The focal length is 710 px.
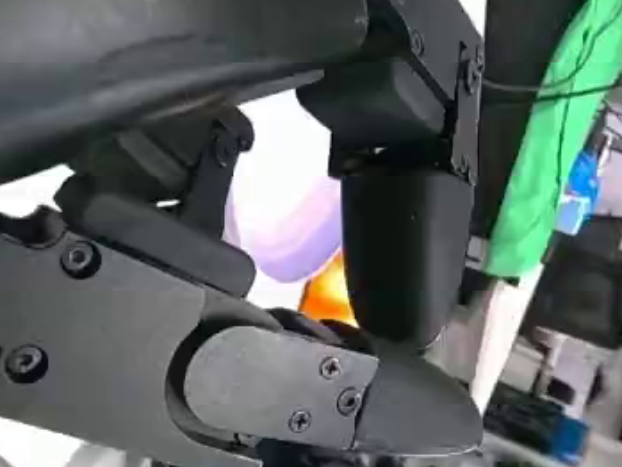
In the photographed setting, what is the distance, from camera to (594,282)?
1563 mm

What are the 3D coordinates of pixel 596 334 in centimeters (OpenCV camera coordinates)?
(70.7, 25.2, 168.6)

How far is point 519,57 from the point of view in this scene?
2.279ft

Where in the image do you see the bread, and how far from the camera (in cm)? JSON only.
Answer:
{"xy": [330, 289], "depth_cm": 46.3}

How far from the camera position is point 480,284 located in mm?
1005

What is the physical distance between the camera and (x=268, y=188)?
0.37 meters

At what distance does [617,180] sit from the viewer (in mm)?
2166

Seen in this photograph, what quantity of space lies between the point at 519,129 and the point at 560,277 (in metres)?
0.93

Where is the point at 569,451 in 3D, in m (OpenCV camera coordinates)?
(1.655, 1.410, 4.359)

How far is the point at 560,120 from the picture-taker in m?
0.74

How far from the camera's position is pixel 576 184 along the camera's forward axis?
1.10m

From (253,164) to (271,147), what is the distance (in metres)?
0.02

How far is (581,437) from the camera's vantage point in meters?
4.36
